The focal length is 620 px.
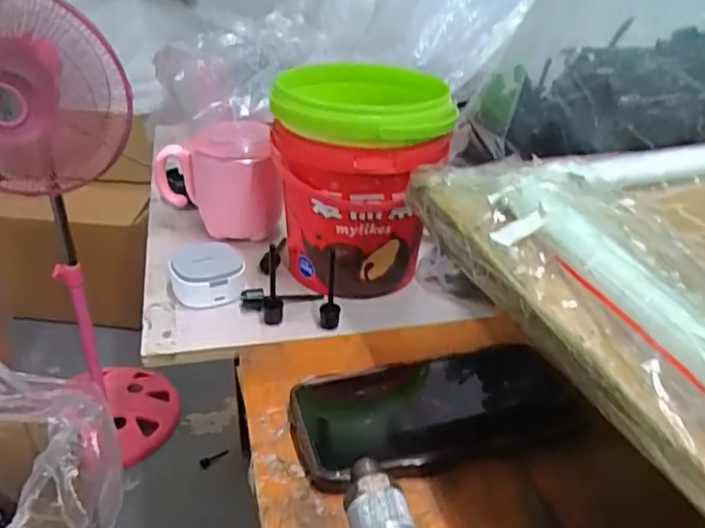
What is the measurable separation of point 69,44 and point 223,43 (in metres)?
0.393

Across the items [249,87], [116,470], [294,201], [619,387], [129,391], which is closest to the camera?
[619,387]

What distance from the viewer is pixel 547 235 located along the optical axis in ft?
0.906

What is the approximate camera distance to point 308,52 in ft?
2.264

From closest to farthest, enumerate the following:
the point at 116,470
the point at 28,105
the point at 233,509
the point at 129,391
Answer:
the point at 116,470, the point at 28,105, the point at 233,509, the point at 129,391

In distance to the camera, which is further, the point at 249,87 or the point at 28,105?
the point at 28,105

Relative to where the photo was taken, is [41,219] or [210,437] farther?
[41,219]

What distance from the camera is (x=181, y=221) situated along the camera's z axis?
0.586 metres

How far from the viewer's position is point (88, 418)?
0.703 meters

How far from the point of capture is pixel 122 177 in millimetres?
1663

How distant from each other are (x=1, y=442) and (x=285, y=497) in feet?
1.853

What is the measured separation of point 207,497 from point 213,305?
0.857m

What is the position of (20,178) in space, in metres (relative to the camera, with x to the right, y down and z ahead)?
(-0.536, -0.138, 1.005)

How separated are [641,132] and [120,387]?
1.238 metres

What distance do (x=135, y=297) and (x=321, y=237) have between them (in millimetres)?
1219

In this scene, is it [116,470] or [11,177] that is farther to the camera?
[11,177]

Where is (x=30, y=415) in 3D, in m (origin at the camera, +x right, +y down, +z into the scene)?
(-0.376, 0.177, 0.726)

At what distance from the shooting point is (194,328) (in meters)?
0.442

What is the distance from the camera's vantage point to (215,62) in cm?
62.9

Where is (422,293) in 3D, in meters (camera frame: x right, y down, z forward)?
(0.056, 0.023, 0.495)

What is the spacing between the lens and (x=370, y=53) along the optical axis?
0.570 metres

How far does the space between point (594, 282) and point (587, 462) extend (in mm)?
157

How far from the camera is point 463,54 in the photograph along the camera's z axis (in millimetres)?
552
